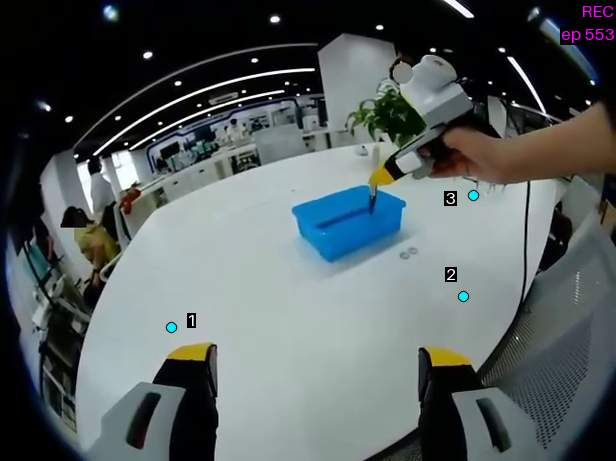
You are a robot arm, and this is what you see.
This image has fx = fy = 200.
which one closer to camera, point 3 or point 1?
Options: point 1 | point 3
point 1
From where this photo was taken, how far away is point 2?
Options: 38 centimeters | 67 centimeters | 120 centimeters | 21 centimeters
21 centimeters
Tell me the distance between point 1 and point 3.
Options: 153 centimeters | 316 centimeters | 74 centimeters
74 centimeters
